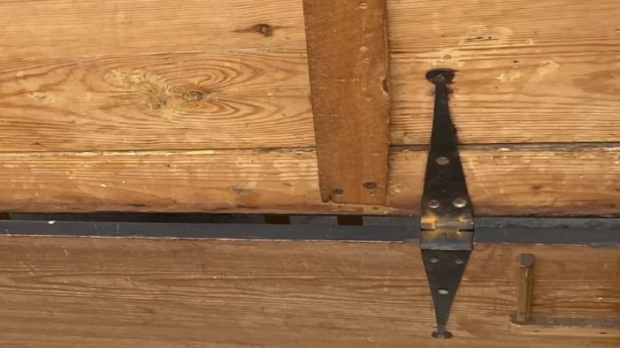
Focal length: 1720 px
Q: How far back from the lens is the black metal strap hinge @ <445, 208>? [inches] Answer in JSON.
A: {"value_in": 53.5}
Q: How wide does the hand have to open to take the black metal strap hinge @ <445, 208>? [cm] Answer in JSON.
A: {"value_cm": 3.8}
